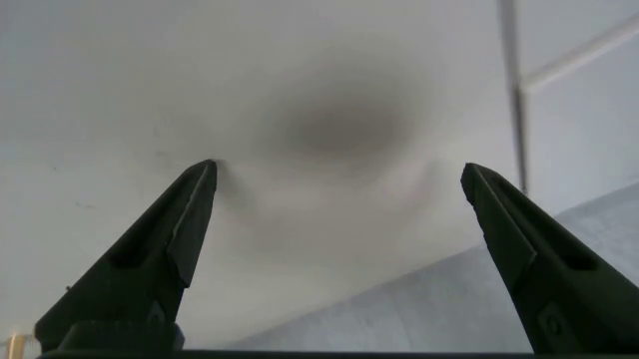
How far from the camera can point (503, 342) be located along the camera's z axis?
53.6cm

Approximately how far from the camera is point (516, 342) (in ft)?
1.754

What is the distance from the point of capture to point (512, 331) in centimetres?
52.6
